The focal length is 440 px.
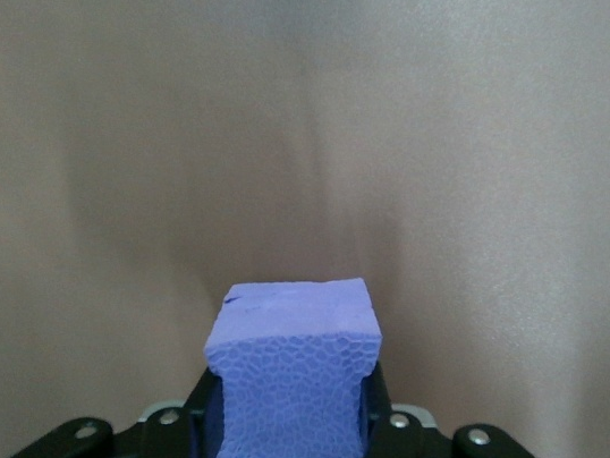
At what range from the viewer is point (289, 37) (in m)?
0.183

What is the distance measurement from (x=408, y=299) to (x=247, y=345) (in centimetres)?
8.5

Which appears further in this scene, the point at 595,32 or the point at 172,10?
the point at 172,10

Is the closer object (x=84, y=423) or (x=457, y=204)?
(x=84, y=423)

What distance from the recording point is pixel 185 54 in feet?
0.623

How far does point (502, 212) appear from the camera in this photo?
0.593ft

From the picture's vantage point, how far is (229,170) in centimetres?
19.5

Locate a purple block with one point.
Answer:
(291,403)

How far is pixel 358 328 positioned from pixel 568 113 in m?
0.122

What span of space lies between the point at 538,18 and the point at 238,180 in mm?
138

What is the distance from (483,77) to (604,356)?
0.427ft

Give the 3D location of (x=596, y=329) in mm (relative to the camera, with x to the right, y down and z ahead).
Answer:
(125, 43, 182)

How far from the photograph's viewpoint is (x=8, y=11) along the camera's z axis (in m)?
0.198

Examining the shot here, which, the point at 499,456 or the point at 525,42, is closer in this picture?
the point at 499,456

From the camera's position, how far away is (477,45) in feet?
0.565

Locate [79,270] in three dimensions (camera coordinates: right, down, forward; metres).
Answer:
(-0.107, 0.020, 0.213)

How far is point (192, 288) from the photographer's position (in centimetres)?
20.6

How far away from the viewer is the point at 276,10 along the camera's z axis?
18.2cm
